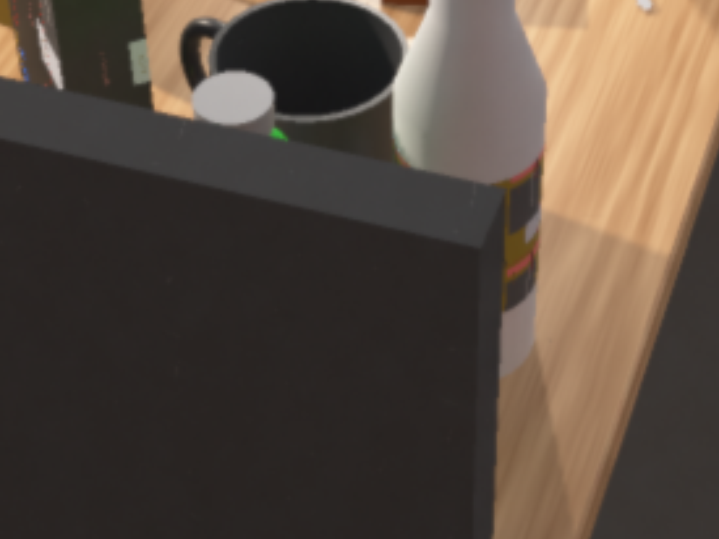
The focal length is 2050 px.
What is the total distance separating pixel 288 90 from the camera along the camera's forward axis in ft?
3.148

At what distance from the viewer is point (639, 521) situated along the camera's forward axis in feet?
6.567

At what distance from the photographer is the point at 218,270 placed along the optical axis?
48.0 centimetres

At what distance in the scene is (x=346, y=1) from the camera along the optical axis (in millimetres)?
921

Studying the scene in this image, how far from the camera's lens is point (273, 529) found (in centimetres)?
54.4

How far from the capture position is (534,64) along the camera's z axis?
30.74 inches

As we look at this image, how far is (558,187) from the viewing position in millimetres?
956

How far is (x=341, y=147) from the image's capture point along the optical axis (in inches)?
34.53
